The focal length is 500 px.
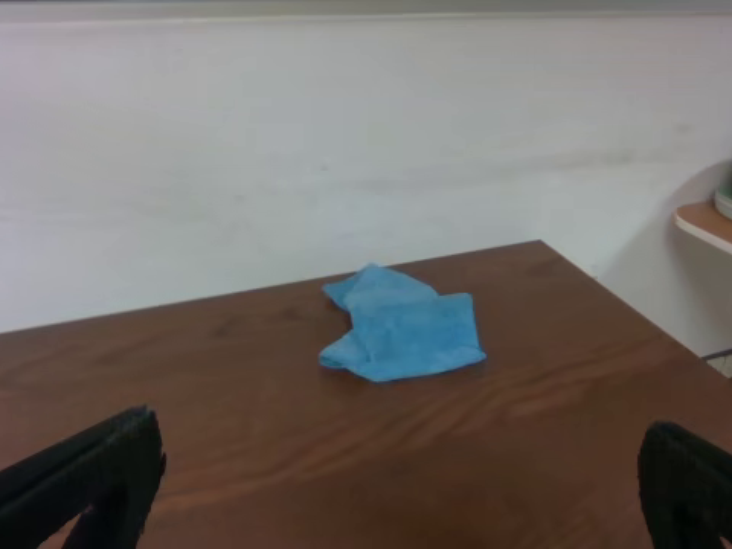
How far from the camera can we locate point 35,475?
0.072m

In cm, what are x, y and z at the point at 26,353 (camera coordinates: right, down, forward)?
(-41.9, 9.7, 63.7)

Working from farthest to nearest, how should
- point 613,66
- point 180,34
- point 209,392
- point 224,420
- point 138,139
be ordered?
point 613,66 → point 138,139 → point 180,34 → point 209,392 → point 224,420

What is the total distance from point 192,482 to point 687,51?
0.968 m

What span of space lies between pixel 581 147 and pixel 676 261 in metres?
0.403

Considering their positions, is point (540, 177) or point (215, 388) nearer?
point (215, 388)

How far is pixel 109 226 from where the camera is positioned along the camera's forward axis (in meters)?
0.684

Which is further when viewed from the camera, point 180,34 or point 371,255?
point 371,255

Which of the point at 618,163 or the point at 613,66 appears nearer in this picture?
the point at 613,66

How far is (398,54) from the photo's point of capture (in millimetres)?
681

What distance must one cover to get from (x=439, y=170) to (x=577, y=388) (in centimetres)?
39.4

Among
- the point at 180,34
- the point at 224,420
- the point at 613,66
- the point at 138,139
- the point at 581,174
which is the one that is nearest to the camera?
the point at 224,420

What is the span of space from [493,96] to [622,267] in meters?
0.485

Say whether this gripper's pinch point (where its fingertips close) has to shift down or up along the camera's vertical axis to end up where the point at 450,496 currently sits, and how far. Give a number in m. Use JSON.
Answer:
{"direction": "down", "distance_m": 0.163}

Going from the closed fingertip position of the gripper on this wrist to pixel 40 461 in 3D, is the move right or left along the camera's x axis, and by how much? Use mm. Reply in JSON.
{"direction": "left", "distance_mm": 53}

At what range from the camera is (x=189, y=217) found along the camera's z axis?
70.6cm

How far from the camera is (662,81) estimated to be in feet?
2.671

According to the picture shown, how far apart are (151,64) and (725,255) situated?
46.28 inches

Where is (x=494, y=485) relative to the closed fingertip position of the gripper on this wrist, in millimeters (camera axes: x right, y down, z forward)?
(112, 158, 348)

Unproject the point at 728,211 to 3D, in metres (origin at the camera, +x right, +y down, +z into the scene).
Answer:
(0.691, -0.121, 0.892)

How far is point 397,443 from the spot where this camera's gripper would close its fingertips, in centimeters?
41.9

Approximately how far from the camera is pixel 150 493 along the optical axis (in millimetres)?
94

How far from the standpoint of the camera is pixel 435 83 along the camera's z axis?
714 mm

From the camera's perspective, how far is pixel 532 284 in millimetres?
742

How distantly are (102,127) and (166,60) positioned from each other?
11.6cm

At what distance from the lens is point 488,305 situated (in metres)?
0.696

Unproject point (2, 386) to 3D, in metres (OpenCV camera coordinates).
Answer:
(-0.412, 0.127, 0.586)
